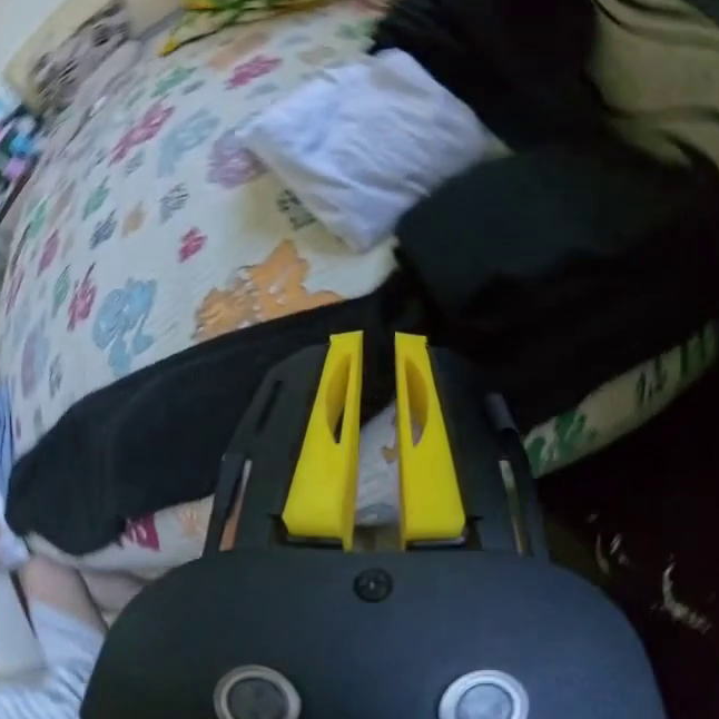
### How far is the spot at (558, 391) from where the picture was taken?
17.0 cm.

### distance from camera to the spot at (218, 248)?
30.0 cm.

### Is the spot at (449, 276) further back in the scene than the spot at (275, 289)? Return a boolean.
False

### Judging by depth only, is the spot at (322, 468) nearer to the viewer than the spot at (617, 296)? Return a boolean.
True

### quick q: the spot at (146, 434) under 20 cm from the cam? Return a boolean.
False

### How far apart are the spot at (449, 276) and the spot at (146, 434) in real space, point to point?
30.5 cm.

